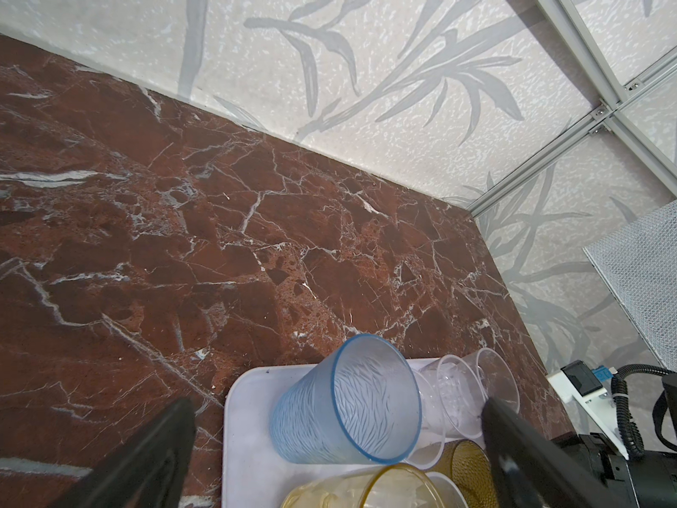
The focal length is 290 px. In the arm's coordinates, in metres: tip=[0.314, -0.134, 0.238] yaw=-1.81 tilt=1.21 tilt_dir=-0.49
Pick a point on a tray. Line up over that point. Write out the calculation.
Tray: at (259, 477)
Spot straight below the gripper: (192, 467)
Error right in the picture ≈ 0.059 m
Error up in the picture ≈ -0.005 m
Picture right, in the arm's axes = (cos(yaw), sin(yaw)) = (cos(-1.81), sin(-1.81)) = (-0.237, -0.972)
Picture up, in the arm's axes = (-sin(yaw), cos(yaw)) = (0.972, -0.237)
Move = error right * picture right + error up * picture up = 0.059 * (-0.237, -0.972) + (-0.005) * (0.972, -0.237) = (-0.019, -0.056) m
Goal = tip + move = (0.314, -0.134) + (-0.019, -0.056) = (0.295, -0.190) m
Length of the move = sqrt((-0.019)^2 + (-0.056)^2) = 0.059 m
Lined up already (within 0.02 m)? 0.059 >= 0.02, so no
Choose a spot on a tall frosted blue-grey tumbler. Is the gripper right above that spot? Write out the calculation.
Tall frosted blue-grey tumbler: at (335, 418)
Spot straight below the gripper: (192, 467)
Error right in the picture ≈ 0.053 m
Error up in the picture ≈ 0.018 m
Picture right, in the arm's axes = (cos(yaw), sin(yaw)) = (cos(-1.81), sin(-1.81)) = (-0.237, -0.972)
Picture up, in the arm's axes = (-sin(yaw), cos(yaw)) = (0.972, -0.237)
Move = error right * picture right + error up * picture up = 0.053 * (-0.237, -0.972) + 0.018 * (0.972, -0.237) = (0.005, -0.056) m
Goal = tip + move = (0.314, -0.134) + (0.005, -0.056) = (0.319, -0.190) m
Length of the move = sqrt(0.005^2 + (-0.056)^2) = 0.056 m
Lined up (within 0.02 m)? 0.056 >= 0.02, so no
